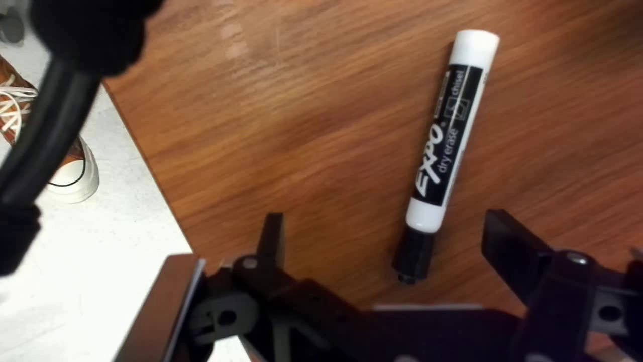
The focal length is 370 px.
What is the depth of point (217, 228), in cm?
20.3
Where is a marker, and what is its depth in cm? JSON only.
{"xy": [476, 41], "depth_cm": 16.4}
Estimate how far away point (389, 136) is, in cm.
19.0
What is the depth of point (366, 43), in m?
0.182
